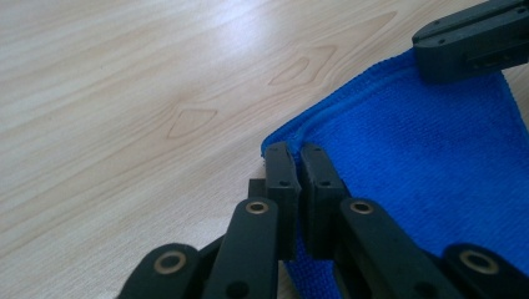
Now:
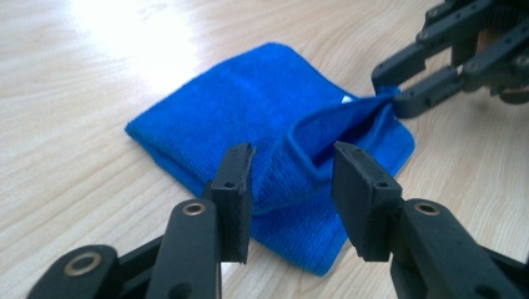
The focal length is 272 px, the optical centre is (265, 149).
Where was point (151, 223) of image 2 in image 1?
out of view
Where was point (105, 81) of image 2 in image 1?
hidden
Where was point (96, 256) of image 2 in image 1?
on the gripper
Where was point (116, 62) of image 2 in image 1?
hidden
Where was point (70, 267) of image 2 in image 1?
on the gripper
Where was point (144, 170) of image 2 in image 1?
out of view
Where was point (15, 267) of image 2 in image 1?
out of view
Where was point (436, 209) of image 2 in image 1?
on the gripper
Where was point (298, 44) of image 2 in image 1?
out of view
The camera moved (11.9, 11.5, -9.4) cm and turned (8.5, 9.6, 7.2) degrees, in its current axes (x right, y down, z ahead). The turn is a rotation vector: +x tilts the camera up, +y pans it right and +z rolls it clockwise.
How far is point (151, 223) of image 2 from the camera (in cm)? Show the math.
Same point in image 1: out of view, so can't triangulate
Depth by eye: about 14.7 cm
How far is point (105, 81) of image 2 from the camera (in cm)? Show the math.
Same point in image 1: hidden, so can't triangulate
Depth by eye: about 21.0 cm
